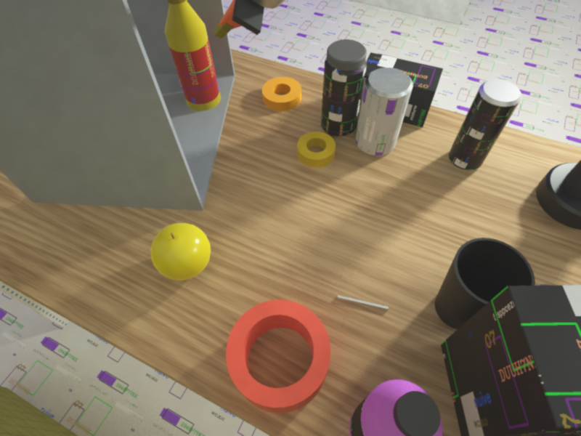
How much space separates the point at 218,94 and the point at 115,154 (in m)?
0.27

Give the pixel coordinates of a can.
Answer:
(383, 110)

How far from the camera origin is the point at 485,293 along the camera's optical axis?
45.2 centimetres

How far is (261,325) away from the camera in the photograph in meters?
0.44

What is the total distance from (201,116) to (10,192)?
12.67 inches

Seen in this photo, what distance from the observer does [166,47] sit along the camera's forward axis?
0.69 metres

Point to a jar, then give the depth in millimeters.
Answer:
(343,86), 549 millimeters

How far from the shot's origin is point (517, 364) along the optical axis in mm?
291

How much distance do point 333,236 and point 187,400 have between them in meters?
0.76

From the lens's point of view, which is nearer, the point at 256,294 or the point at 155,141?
the point at 155,141

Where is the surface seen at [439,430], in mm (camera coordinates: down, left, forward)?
(166, -117, 296)

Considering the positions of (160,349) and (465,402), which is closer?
(465,402)

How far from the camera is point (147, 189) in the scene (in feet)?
1.73

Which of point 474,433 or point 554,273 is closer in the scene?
point 474,433

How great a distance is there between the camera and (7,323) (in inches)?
45.38

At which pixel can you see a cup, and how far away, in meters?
[481,277], 0.446 meters

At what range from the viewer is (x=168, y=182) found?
20.06 inches

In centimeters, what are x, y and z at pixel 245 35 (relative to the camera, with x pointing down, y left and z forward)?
(-95.3, 23.3, 197.1)

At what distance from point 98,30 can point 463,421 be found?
513 millimetres

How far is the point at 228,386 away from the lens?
1.406 feet
